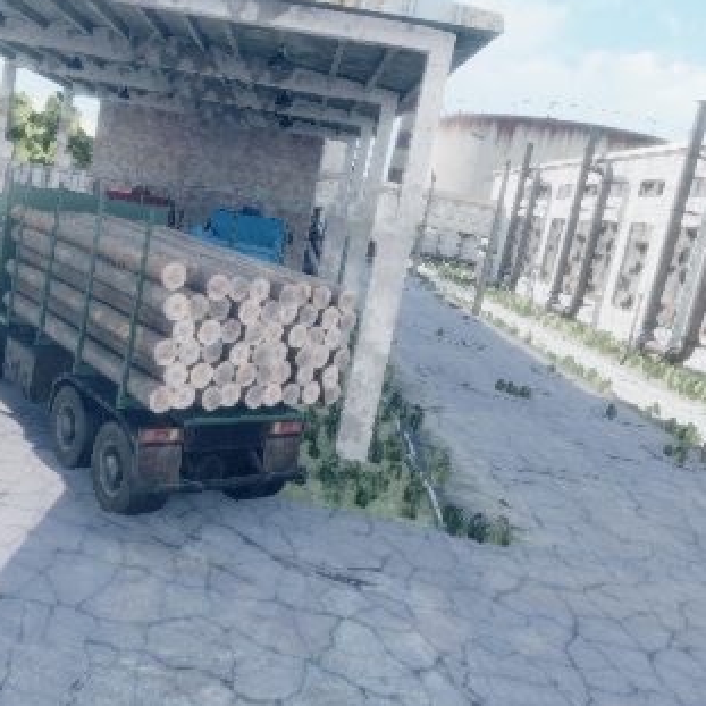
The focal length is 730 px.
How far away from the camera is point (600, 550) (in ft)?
41.9

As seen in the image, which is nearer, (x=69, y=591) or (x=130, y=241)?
(x=69, y=591)

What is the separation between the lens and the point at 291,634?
8.19m

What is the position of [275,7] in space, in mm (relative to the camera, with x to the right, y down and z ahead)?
(-1397, -6142, 12342)

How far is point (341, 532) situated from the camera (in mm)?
11008

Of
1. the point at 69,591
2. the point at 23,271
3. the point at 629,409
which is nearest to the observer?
the point at 69,591

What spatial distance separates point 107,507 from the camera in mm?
9663

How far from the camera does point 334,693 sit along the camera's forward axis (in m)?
7.45

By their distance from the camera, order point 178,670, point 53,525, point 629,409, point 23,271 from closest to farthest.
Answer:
point 178,670, point 53,525, point 23,271, point 629,409

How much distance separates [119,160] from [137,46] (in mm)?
14478

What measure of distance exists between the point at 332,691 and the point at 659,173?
42538mm

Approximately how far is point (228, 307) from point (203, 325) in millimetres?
484

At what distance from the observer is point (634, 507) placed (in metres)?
15.4

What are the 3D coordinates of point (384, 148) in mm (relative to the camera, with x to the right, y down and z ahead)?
(761, -5645, 19825)

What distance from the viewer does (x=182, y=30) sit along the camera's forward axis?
1804cm

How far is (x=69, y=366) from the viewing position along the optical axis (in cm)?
1154

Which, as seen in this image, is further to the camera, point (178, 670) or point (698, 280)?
point (698, 280)

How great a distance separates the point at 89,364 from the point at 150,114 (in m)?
25.5

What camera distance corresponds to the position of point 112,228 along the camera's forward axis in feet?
36.6

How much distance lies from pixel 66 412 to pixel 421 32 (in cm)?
883

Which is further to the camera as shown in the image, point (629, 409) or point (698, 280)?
point (698, 280)

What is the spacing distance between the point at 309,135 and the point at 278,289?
2436 cm

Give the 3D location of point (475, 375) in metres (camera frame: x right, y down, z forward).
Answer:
(3.86, 0.63, 25.32)
